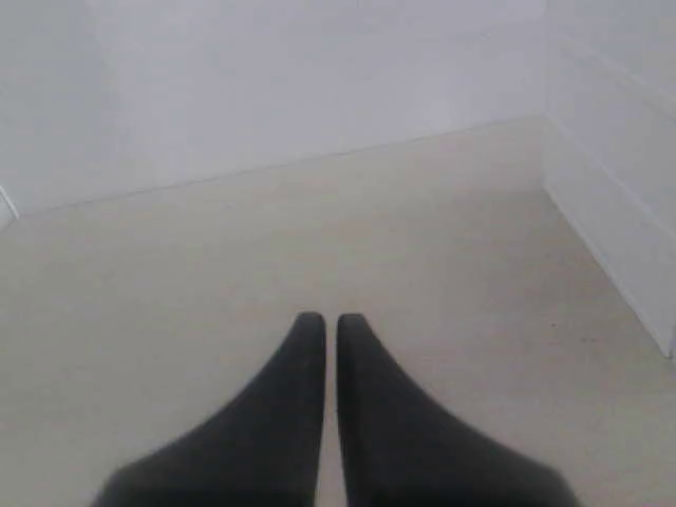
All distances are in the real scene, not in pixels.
| measured distance the point at (609, 260) to the point at (281, 212) | 0.251 metres |
| range to the point at (281, 212) | 0.446 metres |
| estimated depth of the point at (533, 313) | 0.292 metres |
| less depth (the point at (141, 371) vs the point at (30, 105)) | The point at (141, 371) |
